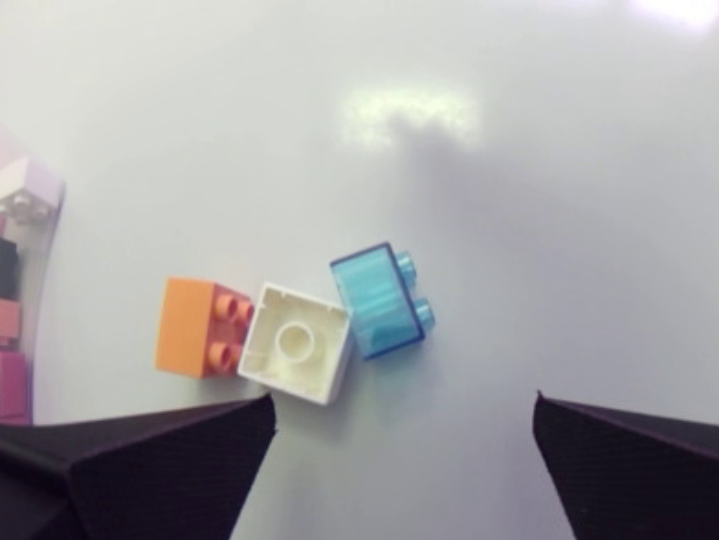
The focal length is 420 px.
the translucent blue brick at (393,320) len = 0.03 m.
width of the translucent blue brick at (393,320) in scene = 0.02 m.
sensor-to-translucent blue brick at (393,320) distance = 0.12 m.
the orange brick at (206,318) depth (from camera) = 0.12 m.
